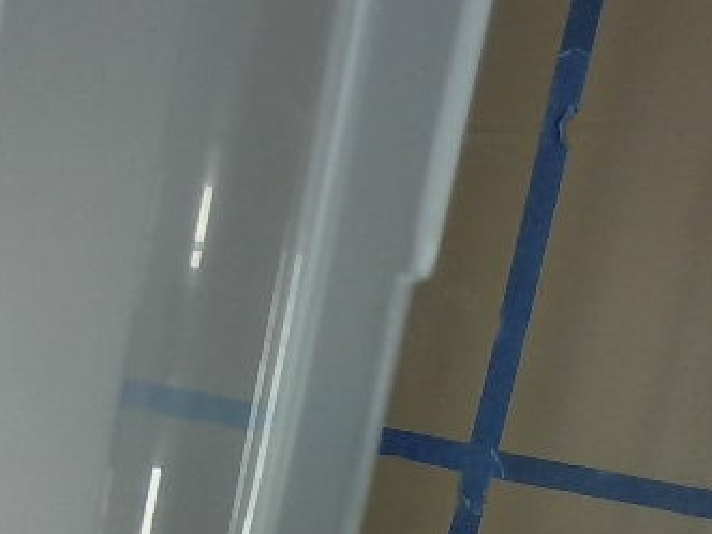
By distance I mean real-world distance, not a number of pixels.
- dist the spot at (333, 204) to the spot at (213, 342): 6.0 cm
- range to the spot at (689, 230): 31.8 cm
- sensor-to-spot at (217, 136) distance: 31.8 cm
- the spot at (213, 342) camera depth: 32.6 cm
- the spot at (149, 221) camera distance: 32.2 cm
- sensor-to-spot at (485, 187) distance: 31.8 cm
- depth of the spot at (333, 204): 32.0 cm
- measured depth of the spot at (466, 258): 32.1 cm
